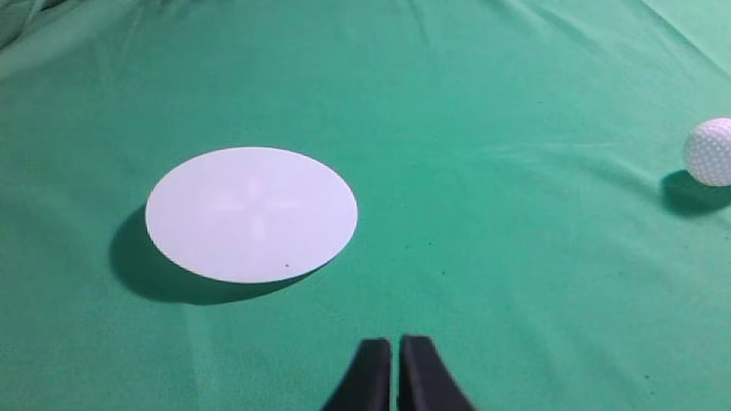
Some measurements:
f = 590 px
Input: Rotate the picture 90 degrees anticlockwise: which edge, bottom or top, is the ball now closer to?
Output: top
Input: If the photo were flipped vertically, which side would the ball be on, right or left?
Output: right
